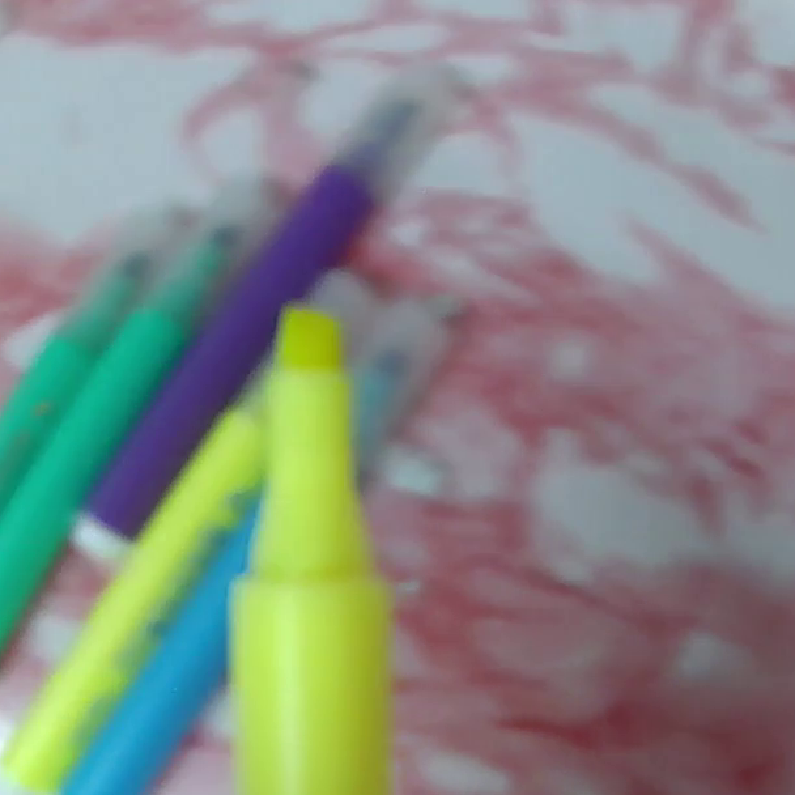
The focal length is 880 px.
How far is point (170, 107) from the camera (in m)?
0.214
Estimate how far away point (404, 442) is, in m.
0.180
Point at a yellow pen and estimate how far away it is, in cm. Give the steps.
Pixel: (310, 592)
Endpoints: (233, 727), (392, 727)
Span in the image = 392 - 233 = 159 px
Physical span: about 1.5 cm
Distance from the camera = focal length * physical span / span in the image = 880 * 1.5 / 159 = 8.3 cm
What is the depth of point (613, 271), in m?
0.180
